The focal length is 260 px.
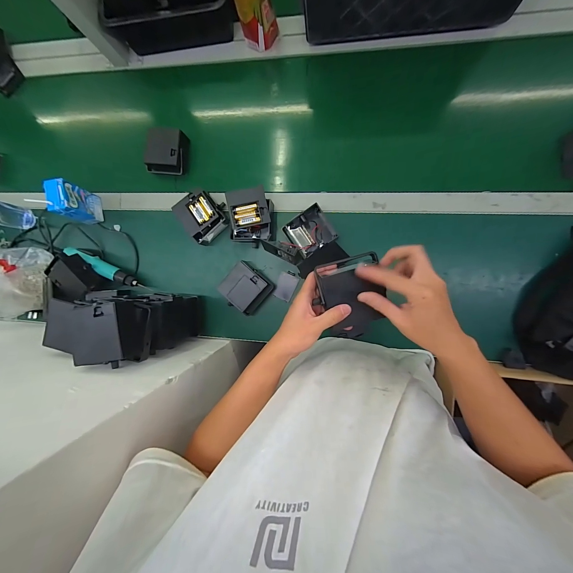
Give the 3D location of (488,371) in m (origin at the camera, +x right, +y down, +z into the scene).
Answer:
(0.241, 0.101, 0.305)

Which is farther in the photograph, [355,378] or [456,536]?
[355,378]

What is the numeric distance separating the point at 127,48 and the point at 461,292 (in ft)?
3.069

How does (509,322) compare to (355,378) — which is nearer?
(355,378)

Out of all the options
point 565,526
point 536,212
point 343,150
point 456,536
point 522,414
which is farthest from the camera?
point 343,150

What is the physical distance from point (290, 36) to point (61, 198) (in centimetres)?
61.8

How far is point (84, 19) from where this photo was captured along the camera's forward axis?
0.527 metres

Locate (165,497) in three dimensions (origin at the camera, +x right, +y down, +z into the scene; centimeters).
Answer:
(-11.9, 20.7, 25.2)

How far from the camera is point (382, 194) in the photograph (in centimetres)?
54.8

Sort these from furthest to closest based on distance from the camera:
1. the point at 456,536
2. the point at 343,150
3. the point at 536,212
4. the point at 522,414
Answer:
1. the point at 343,150
2. the point at 536,212
3. the point at 522,414
4. the point at 456,536

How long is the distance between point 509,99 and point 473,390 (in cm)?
63.7

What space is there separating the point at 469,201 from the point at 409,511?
54.2 cm

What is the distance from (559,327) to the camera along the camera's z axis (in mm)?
451

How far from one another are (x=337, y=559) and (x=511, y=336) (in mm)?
555

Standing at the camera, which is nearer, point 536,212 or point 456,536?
point 456,536

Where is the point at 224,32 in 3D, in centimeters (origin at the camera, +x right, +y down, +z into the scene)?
(-13.8, -56.9, 57.3)

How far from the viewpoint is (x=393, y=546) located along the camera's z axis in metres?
0.173

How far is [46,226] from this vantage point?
67.6 centimetres

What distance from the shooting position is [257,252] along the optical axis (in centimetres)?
59.6

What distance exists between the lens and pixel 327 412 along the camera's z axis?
286mm

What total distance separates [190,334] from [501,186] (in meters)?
0.798

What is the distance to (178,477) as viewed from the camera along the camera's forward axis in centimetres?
27.8

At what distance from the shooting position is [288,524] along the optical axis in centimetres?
18.9
